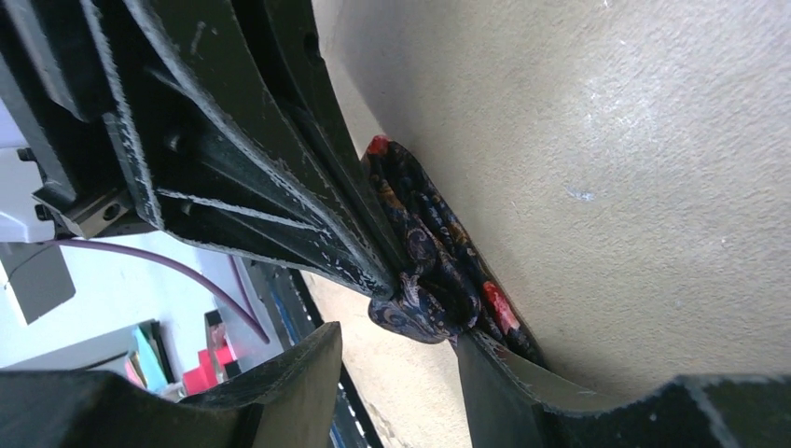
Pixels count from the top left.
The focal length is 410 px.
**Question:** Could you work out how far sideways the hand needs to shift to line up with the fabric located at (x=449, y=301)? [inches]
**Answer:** Right: 0.7 in.

